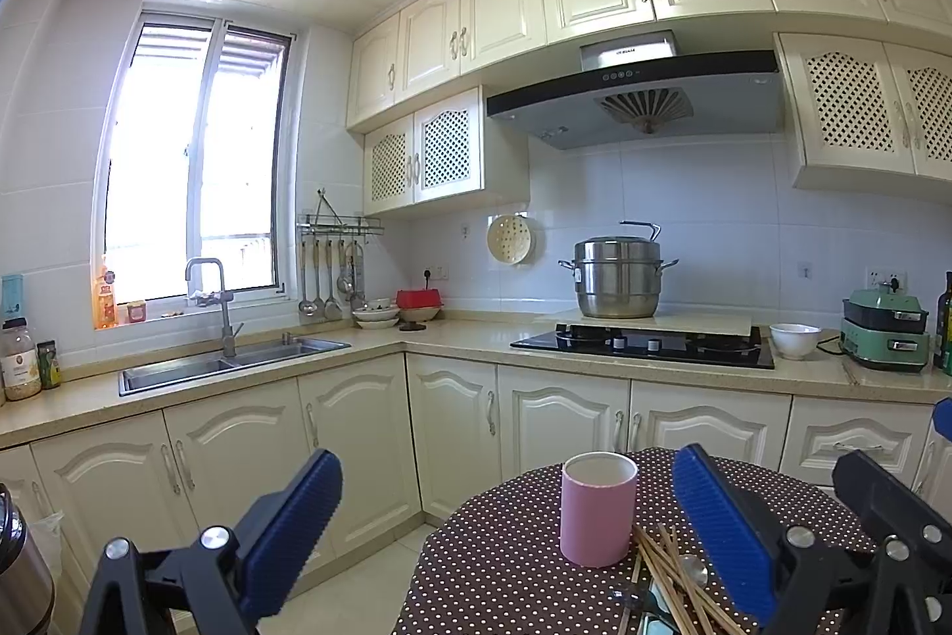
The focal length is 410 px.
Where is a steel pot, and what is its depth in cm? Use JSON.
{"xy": [617, 278], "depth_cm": 116.9}
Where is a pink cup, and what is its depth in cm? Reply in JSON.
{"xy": [597, 508], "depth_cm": 37.8}
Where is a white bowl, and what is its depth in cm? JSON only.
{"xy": [793, 341], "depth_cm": 86.8}
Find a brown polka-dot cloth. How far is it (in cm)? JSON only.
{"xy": [502, 620], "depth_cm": 31.5}
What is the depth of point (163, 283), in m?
1.17
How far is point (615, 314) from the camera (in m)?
1.20
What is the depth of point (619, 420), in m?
1.00
